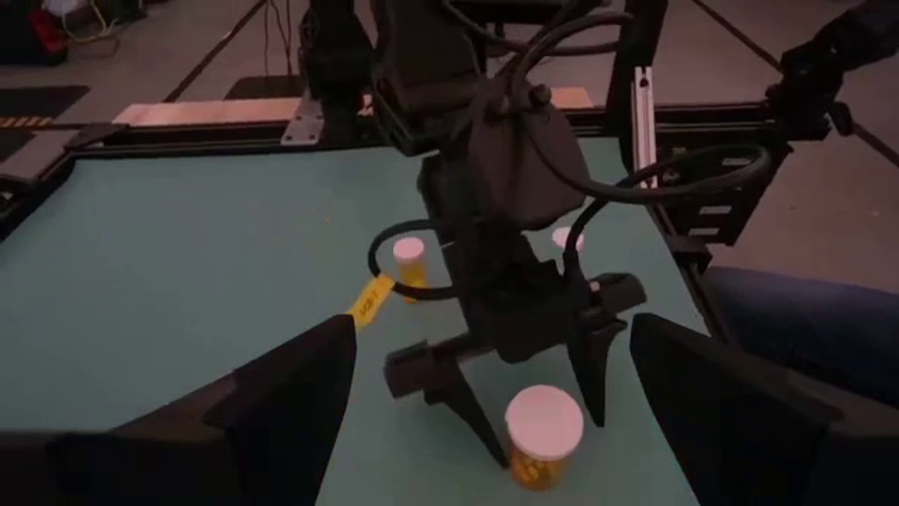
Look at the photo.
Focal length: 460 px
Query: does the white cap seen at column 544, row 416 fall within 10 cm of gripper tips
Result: Nope
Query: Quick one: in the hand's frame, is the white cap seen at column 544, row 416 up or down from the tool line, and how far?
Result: Down by 12.6 cm
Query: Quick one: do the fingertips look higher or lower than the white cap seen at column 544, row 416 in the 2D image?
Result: Higher
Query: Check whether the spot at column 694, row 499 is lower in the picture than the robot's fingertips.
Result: Yep
